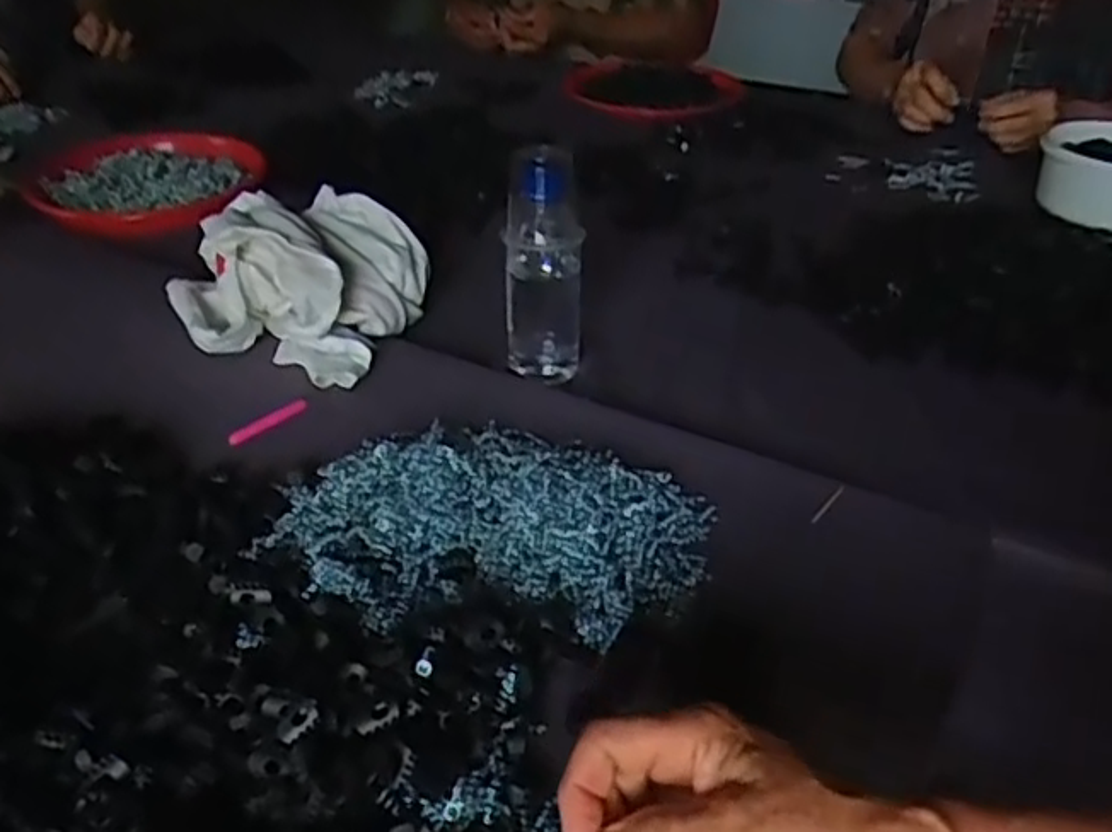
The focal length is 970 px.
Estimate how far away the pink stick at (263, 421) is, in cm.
69.0
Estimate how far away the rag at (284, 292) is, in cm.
80.1
